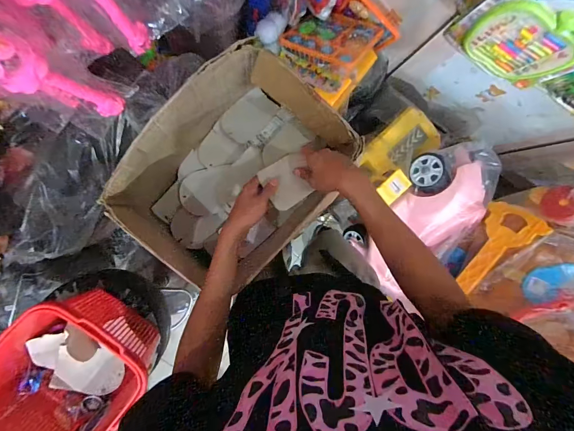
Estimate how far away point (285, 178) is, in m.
0.64
